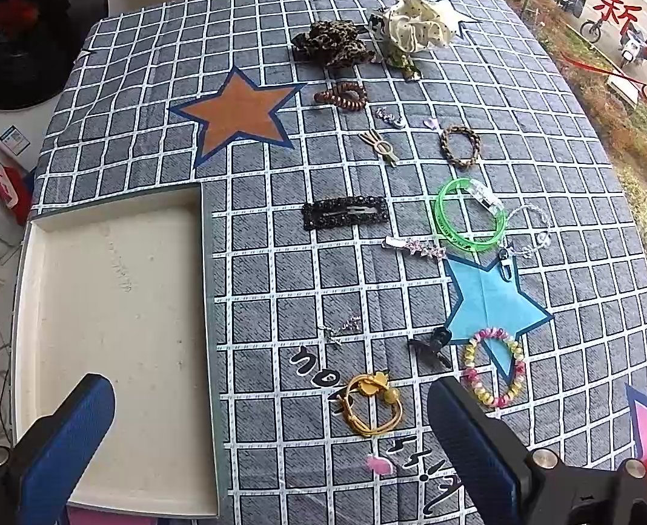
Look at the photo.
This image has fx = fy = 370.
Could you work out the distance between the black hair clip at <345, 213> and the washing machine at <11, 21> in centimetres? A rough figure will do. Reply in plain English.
The actual distance between the black hair clip at <345, 213> and the washing machine at <11, 21> is close to 100 cm.
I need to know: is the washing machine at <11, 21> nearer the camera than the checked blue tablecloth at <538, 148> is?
No
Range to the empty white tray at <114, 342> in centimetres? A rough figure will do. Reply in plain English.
In camera coordinates, the empty white tray at <114, 342> has a depth of 30 cm.
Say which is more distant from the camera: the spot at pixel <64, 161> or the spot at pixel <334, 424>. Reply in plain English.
Checking the spot at pixel <64, 161> against the spot at pixel <334, 424>, the farther from the camera turns out to be the spot at pixel <64, 161>.
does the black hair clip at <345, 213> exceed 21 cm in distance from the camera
Yes
